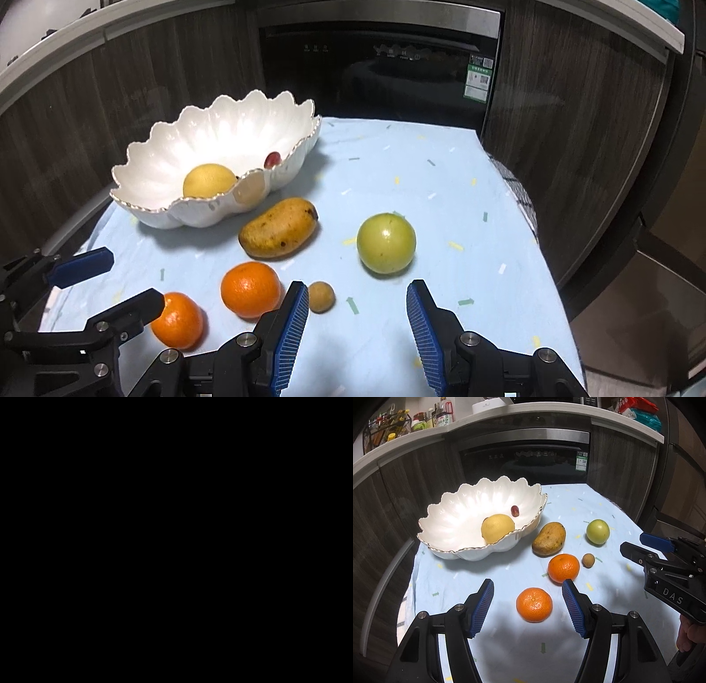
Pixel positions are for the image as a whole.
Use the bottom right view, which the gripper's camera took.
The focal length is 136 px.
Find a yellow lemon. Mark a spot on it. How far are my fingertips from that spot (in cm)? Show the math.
Where the fingertips would meet: at (527, 582), depth ~ 13.1 cm
Yellow lemon: at (497, 528), depth ~ 21.4 cm
Ahead = object depth - fingertip depth = 21.4 - 13.1 = 8.3 cm
Right of the fingertips ~ -4.8 cm
Down from the fingertips ~ -6.5 cm
Straight-line distance = sqrt(ahead**2 + right**2 + down**2) = sqrt(8.3**2 + (-4.8)**2 + (-6.5)**2) = 11.6 cm
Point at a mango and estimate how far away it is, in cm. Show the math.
Position in the image: (549, 538)
Opposite edges: (539, 532), (561, 548)
Span in pixels = sqrt((561 - 539)**2 + (548 - 532)**2) = 27 px
Real span ~ 4.8 cm
Distance = focal length * real span / span in pixels = 136 * 4.8 / 27 = 24.2 cm
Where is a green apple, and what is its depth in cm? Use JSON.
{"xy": [598, 532], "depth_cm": 22.2}
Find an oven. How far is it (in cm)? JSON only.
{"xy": [525, 458], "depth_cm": 47.7}
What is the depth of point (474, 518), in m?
0.32
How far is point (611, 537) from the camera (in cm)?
25.6
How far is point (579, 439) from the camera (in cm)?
36.1
